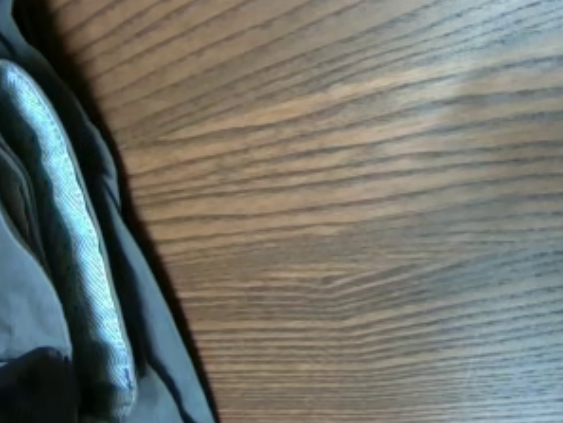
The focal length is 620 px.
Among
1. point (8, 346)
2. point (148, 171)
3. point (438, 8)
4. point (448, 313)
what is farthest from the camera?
point (8, 346)

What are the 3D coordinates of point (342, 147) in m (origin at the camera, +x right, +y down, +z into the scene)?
(0.024, -0.025, 0.234)

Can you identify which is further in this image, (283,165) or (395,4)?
(283,165)

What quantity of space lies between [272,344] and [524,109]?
15.2 cm

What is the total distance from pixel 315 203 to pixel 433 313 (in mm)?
63

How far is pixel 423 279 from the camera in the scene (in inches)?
9.27

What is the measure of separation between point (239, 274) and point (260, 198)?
0.038m

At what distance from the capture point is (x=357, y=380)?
0.266m

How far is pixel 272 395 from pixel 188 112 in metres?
0.133

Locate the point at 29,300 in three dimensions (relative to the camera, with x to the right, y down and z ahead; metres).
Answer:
(-0.110, 0.039, 0.293)

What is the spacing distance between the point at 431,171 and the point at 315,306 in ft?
0.263

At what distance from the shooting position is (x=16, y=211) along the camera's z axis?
0.275 meters

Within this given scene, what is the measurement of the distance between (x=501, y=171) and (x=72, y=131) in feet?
0.608

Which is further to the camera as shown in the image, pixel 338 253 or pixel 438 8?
pixel 338 253

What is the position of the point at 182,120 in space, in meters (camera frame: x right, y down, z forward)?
(-0.041, -0.039, 0.266)

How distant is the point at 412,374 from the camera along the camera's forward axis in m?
0.252

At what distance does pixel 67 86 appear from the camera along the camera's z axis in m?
0.291

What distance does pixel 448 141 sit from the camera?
213 millimetres

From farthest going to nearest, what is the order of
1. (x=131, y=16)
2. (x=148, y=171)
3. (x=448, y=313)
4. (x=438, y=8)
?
(x=148, y=171) > (x=131, y=16) > (x=448, y=313) > (x=438, y=8)

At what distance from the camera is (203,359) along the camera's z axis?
30.5 cm

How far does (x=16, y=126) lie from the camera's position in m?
0.270

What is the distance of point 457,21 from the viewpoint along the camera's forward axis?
19.8 cm

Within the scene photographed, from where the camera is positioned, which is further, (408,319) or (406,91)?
(408,319)
